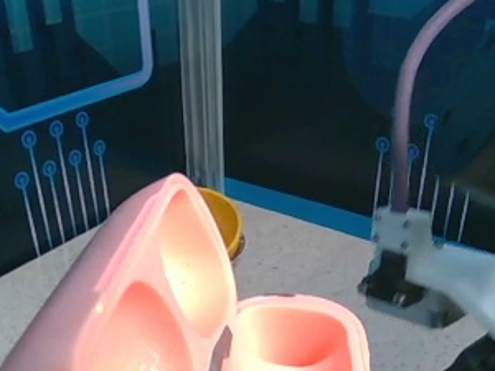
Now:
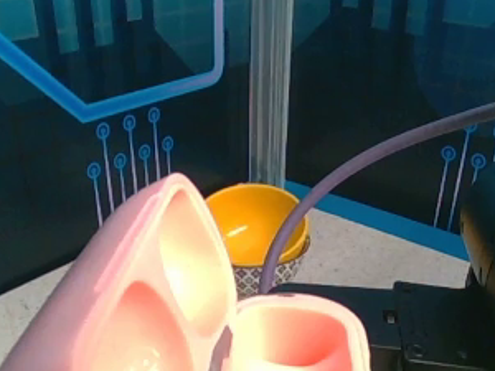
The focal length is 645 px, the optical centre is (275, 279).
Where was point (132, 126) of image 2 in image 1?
[60, 132]
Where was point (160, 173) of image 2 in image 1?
[94, 178]
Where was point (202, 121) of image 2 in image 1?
[133, 122]
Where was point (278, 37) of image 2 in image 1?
[206, 33]
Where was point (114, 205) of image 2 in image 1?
[47, 214]
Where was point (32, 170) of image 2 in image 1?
out of view
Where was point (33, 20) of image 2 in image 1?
out of view
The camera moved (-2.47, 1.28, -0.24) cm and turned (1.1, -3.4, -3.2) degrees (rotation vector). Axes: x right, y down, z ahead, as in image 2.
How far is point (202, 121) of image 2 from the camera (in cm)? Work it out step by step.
In image 1: (133, 122)
Lens distortion: small
Without the rotation = (133, 122) rotated by (-1.1, 3.4, 3.2) degrees = (182, 130)
Disparity in x = 182 - 202 = -20 px
Pixels from centre = 182 - 275 = -93 px
Depth = (focal length × move right - pixels from centre × move ahead) / disparity = (645 × (-2.47) - (-93) × (-0.24)) / (-20) = (-1593.15 - 22.32) / (-20) = -1615.47 / (-20) = 80.8 cm
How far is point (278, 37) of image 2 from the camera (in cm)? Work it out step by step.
In image 1: (206, 33)
Lens distortion: small
Without the rotation = (206, 33) rotated by (-1.1, 3.4, 3.2) degrees = (258, 46)
Disparity in x = 258 - 278 = -20 px
Pixels from centre = 258 - 275 = -17 px
Depth = (focal length × move right - pixels from centre × move ahead) / disparity = (645 × (-2.47) - (-17) × (-0.24)) / (-20) = (-1593.15 - 4.08) / (-20) = -1597.23 / (-20) = 79.9 cm
